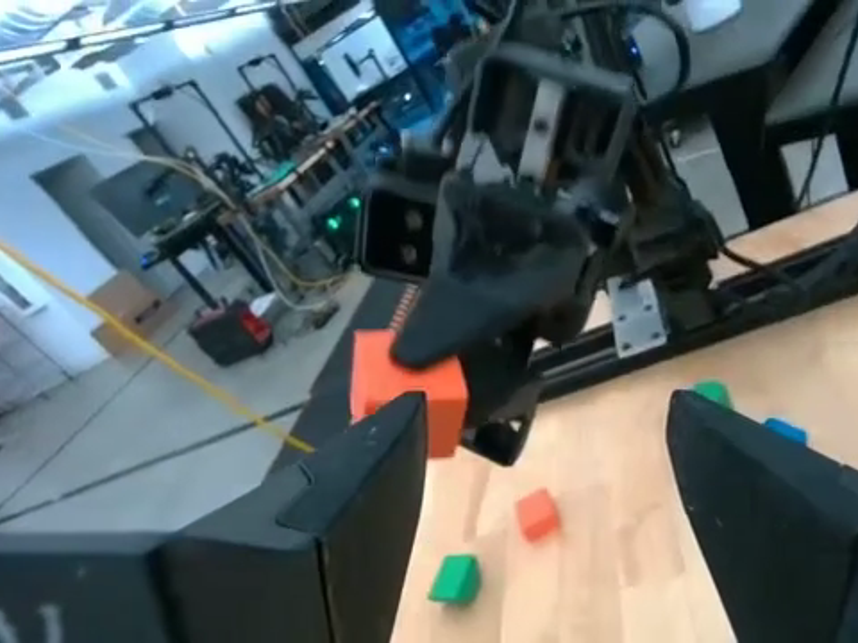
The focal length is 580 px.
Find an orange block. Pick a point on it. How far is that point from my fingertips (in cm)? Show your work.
Where the fingertips would meet: pixel (548, 429), depth ≈ 11.0 cm
Orange block: pixel (538, 520), depth ≈ 47.3 cm
Forward = object depth - fingertip depth = 47.3 - 11.0 = 36.3 cm
Right of the fingertips ≈ 2.6 cm
Down from the fingertips ≈ 13.9 cm
Straight-line distance = √(forward² + right² + down²) = √(36.3² + 2.6² + 13.9²) = 39.0 cm
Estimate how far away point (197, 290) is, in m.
4.579
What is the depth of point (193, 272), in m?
4.756
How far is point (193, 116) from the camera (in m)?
4.977
